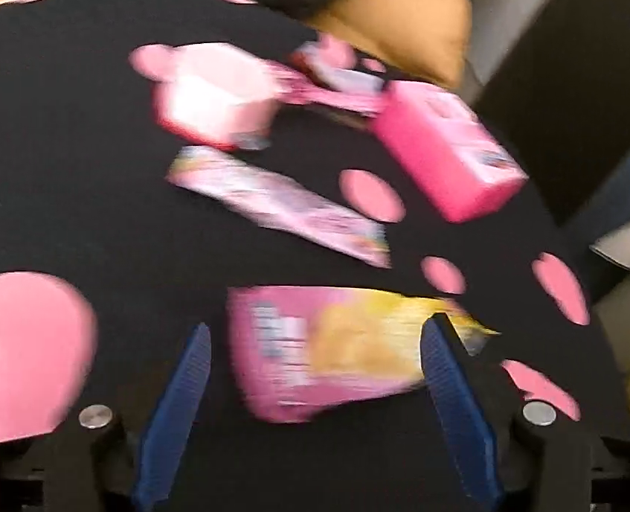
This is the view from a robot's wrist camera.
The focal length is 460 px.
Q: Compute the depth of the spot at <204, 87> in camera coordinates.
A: around 0.230 metres
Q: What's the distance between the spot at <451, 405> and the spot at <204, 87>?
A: around 0.206 metres
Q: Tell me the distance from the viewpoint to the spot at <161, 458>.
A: around 0.074 metres
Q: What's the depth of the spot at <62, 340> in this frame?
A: around 0.147 metres
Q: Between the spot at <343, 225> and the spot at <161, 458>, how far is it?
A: around 0.191 metres
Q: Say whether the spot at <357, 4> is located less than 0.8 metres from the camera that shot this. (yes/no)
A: yes
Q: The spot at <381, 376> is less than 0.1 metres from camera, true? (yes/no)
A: no
